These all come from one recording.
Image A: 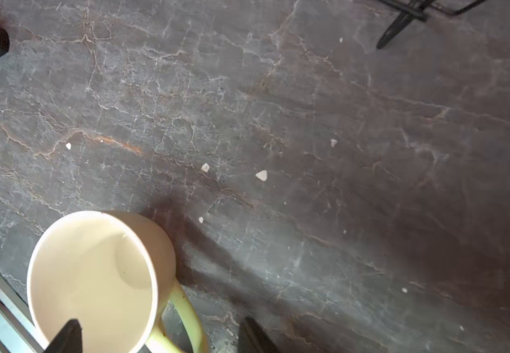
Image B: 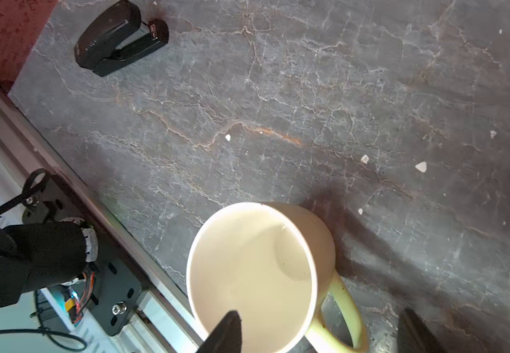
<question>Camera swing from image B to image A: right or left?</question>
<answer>right</answer>
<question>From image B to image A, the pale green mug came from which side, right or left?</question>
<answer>right</answer>
